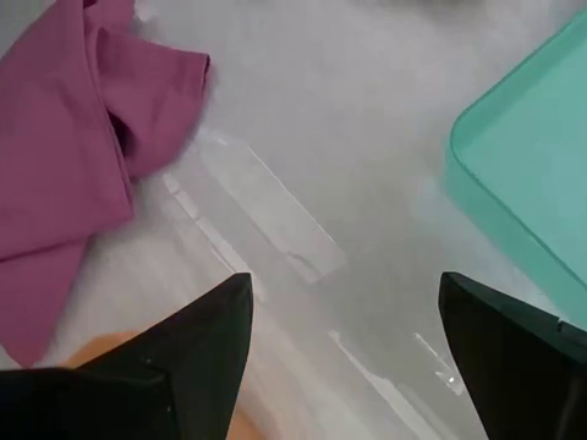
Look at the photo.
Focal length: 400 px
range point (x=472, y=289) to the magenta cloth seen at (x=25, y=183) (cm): 26.7
